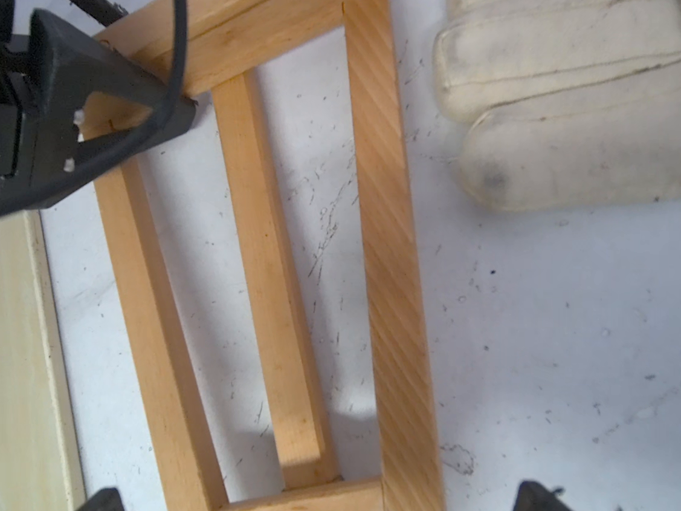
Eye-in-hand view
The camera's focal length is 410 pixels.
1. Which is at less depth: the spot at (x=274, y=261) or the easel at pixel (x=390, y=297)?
the easel at pixel (x=390, y=297)
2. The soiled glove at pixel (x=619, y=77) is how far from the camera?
6.1 in
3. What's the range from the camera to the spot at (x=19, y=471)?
7.9 in
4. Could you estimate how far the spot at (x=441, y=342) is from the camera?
6.4 in
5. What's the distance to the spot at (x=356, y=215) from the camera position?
7.2 in
